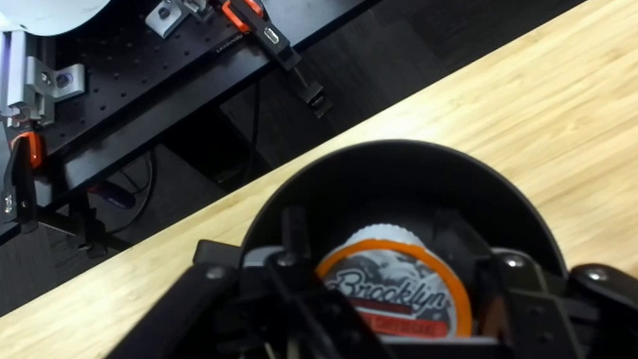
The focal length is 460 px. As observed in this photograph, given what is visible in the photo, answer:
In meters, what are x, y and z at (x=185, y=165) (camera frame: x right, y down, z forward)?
(-0.396, -0.040, 1.349)

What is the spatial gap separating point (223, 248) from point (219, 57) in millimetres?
296

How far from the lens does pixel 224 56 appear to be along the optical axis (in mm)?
454

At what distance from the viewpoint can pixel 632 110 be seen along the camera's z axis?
266 mm

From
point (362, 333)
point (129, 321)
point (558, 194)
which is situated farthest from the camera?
point (129, 321)

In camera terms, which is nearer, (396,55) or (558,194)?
(558,194)

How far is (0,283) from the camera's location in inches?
55.33

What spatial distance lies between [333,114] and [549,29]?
1.026 metres

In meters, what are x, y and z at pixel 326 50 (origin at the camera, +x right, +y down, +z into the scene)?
(0.023, -0.396, 1.415)

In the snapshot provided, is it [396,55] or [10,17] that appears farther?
[396,55]

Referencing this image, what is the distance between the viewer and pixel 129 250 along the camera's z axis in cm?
31.4

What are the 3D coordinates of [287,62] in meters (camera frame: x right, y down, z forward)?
(-0.029, -0.105, 0.412)

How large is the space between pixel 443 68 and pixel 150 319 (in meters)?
1.281

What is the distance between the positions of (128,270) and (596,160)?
0.965 ft

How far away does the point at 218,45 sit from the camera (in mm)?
449

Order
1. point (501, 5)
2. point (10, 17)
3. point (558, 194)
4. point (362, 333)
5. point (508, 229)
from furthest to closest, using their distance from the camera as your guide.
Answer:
1. point (501, 5)
2. point (10, 17)
3. point (558, 194)
4. point (508, 229)
5. point (362, 333)

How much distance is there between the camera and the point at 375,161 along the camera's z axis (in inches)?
8.35

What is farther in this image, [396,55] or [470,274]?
[396,55]

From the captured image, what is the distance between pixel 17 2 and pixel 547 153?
46.1cm

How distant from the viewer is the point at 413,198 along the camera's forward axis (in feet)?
0.801

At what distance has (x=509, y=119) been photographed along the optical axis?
0.924 ft

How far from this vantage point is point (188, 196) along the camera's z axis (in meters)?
1.320

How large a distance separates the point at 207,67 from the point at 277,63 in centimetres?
7.1
